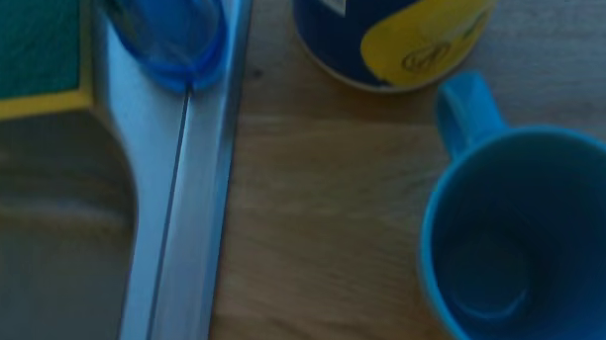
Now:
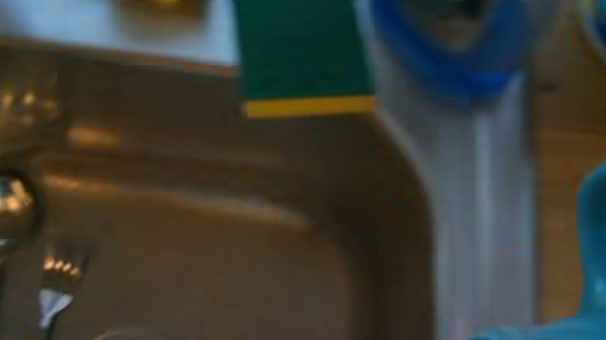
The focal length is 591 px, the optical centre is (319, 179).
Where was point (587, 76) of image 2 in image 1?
[289, 61]
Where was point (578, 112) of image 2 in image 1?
[281, 93]
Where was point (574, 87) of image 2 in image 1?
[278, 71]
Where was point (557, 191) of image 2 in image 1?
[260, 163]
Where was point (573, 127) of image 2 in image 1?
[276, 107]
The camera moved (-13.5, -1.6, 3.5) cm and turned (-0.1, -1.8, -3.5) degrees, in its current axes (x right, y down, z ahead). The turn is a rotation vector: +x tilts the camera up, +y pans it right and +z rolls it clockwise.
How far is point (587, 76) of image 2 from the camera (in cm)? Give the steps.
Match in image 1: (289, 61)
Lens distortion: small
With the camera's turn undone = (289, 61) rotated by (0.1, 1.8, 3.5) degrees = (315, 59)
Disparity in x = 315 − 587 = -272 px
Pixels from centre = 315 − 319 = -4 px
Depth = (focal length × move right − pixels from centre × move ahead) / disparity = (591 × (-13.5) − (-4) × 3.5) / (-272) = (-7978.5 − (-14)) / (-272) = -7964.5 / (-272) = 29.3 cm
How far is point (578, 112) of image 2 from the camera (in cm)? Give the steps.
Match in image 1: (281, 93)
Lens distortion: small
With the camera's turn undone = (281, 93) rotated by (0.1, 1.8, 3.5) degrees = (305, 90)
Disparity in x = 305 − 578 = -273 px
Pixels from centre = 305 − 319 = -14 px
Depth = (focal length × move right − pixels from centre × move ahead) / disparity = (591 × (-13.5) − (-14) × 3.5) / (-273) = (-7978.5 − (-49)) / (-273) = -7929.5 / (-273) = 29.0 cm
